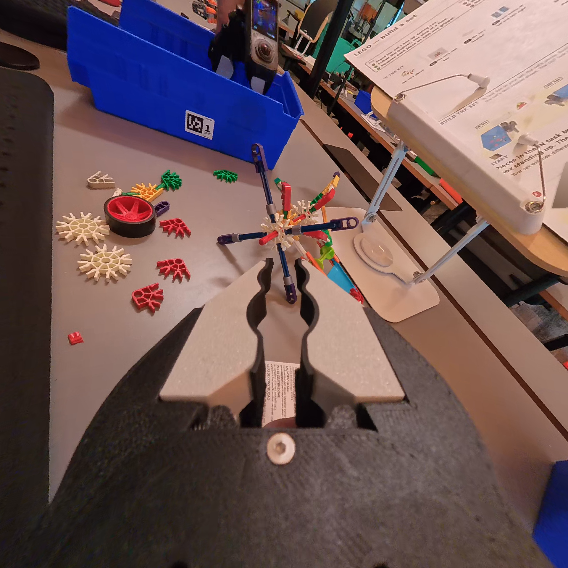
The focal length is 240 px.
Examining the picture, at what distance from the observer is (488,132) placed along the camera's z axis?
251 mm

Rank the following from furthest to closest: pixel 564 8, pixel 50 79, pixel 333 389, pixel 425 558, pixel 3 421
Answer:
pixel 50 79 → pixel 564 8 → pixel 3 421 → pixel 333 389 → pixel 425 558

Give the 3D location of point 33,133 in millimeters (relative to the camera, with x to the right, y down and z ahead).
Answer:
(-252, -151, 239)

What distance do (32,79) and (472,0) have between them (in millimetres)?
563

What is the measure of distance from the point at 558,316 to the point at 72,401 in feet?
14.27

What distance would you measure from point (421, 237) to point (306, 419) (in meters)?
0.49

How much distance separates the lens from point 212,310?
92 millimetres

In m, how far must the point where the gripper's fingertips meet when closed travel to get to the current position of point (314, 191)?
0.34

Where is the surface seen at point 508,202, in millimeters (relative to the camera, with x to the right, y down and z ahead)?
(198, -72, 210)

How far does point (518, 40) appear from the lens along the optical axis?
273mm

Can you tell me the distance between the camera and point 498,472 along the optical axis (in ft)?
0.81

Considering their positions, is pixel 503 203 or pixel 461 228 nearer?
pixel 503 203

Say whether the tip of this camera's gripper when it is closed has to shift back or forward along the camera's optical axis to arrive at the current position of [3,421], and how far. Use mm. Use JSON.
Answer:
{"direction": "back", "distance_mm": 29}

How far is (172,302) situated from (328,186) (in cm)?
23.8

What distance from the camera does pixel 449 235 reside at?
1263 mm

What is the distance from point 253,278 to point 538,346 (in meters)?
0.59

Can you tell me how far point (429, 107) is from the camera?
0.28 metres

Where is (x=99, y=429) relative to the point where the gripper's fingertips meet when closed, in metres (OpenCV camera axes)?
(-0.043, 0.049, -0.097)

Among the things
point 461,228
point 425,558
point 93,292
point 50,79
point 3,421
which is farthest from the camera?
point 461,228

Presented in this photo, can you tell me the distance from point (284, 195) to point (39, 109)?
0.29 metres

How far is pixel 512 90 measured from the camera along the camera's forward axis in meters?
0.26

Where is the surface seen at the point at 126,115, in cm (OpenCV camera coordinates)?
(-22.5, -24.2, 34.1)

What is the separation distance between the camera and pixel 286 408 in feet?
0.60

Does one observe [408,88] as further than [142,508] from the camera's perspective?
Yes

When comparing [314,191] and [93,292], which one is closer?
[93,292]

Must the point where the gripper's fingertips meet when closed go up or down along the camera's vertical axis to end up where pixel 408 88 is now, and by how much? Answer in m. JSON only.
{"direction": "up", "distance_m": 0.236}

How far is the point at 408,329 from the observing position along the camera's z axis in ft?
1.05
